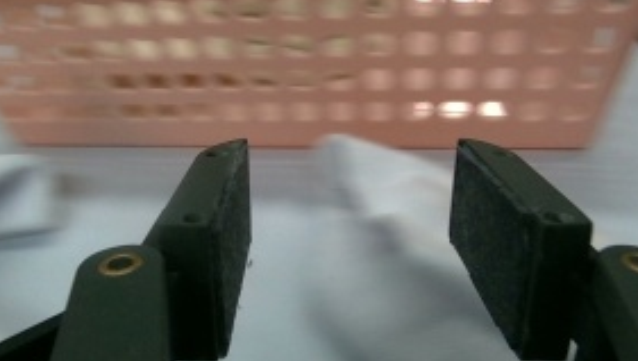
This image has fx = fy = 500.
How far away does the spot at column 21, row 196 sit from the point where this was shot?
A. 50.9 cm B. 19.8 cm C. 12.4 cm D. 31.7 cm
B
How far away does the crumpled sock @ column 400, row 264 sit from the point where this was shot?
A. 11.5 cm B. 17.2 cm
B
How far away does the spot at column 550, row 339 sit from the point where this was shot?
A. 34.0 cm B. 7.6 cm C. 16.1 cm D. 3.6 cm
B
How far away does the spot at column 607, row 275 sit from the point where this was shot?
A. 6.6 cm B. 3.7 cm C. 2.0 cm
A
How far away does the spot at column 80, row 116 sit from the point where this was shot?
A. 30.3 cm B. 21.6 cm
B
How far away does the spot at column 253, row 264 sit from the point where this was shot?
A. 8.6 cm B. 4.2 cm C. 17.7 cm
C
